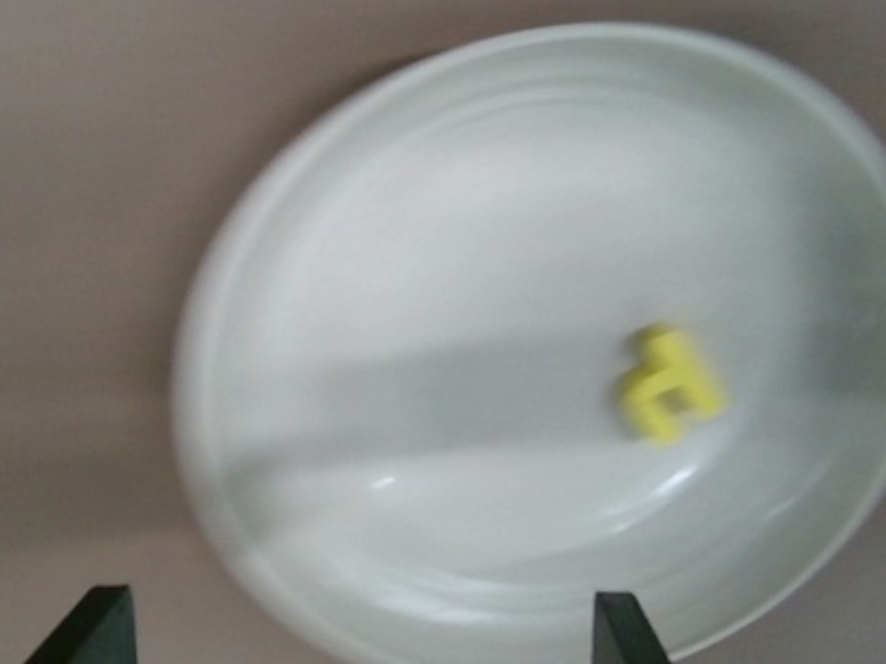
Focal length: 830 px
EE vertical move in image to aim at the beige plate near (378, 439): up
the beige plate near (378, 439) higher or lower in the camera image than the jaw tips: higher
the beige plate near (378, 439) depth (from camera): 24 centimeters
